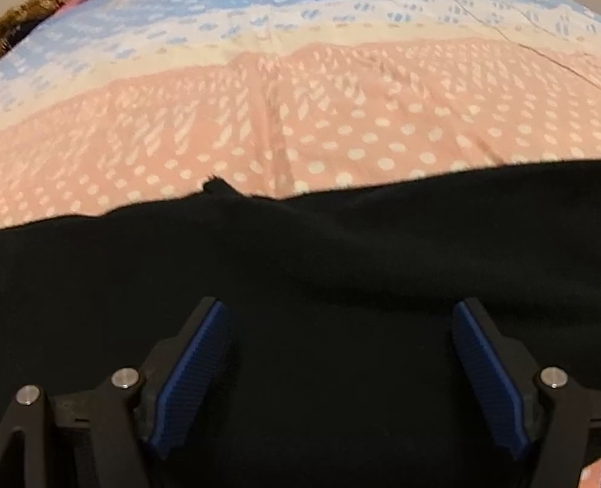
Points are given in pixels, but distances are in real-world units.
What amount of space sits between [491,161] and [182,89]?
275 mm

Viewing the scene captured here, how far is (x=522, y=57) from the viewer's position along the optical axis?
296 mm

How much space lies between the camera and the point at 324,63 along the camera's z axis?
30.9 centimetres

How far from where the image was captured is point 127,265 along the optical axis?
15.9 centimetres

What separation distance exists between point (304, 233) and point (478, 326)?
0.253 ft

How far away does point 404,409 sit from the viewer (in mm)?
102

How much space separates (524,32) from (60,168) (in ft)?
1.860

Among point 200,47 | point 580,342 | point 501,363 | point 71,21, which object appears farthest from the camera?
point 71,21

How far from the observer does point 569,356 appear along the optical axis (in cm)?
10.1

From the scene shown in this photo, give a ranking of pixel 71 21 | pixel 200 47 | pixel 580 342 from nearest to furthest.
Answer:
pixel 580 342 < pixel 200 47 < pixel 71 21

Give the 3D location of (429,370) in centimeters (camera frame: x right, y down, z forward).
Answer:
(4.1, 4.2, 11.0)

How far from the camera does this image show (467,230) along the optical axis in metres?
0.143

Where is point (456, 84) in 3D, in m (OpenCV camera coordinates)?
(0.119, -0.123, 0.249)

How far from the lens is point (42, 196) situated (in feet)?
0.784

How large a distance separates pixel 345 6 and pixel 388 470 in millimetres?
538

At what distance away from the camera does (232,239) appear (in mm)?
158

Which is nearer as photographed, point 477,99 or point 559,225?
point 559,225

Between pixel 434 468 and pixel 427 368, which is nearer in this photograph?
pixel 434 468

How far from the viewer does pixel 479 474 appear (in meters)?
0.081

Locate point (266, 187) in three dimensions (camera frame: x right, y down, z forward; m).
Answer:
(-0.020, -0.034, 0.219)

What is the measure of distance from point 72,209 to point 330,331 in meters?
0.203

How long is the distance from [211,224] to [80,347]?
0.082 meters

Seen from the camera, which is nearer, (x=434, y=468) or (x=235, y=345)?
(x=434, y=468)
